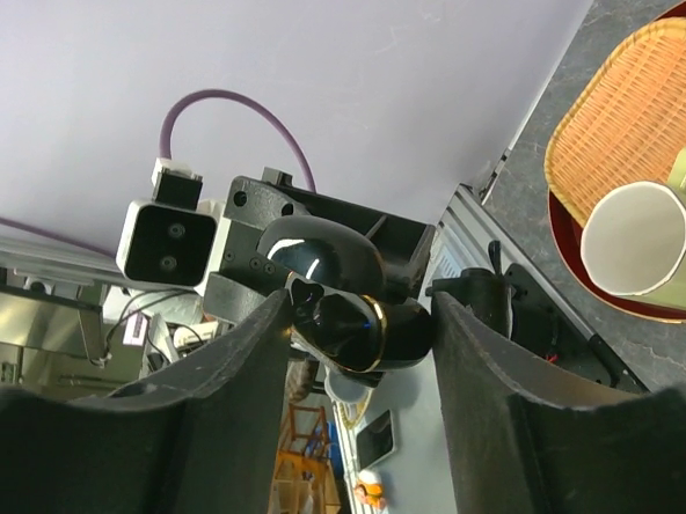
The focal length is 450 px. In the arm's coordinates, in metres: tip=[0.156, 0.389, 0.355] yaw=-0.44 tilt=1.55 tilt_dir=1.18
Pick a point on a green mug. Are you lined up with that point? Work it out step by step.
Green mug: at (657, 247)
Going straight down, the gripper lands at: (362, 300)
Error right in the image: about -0.022 m, after correcting for the viewing angle (in raw pixels, the point is right of the landing spot)
Error up in the image: about 0.112 m
Image right, in the arm's axes = (cos(yaw), sin(yaw)) = (cos(-0.44), sin(-0.44)) = (0.905, -0.426)
Image up, in the arm's axes = (-sin(yaw), cos(yaw)) = (0.426, 0.905)
Move = error right * image right + error up * image up = -0.022 * (0.905, -0.426) + 0.112 * (0.426, 0.905) = (0.028, 0.111) m
Target = tip + move = (0.156, 0.389) + (0.028, 0.111) = (0.184, 0.500) m
Length of the move = sqrt(0.028^2 + 0.111^2) = 0.114 m
Lined up (within 0.02 m)? 0.114 >= 0.02, so no
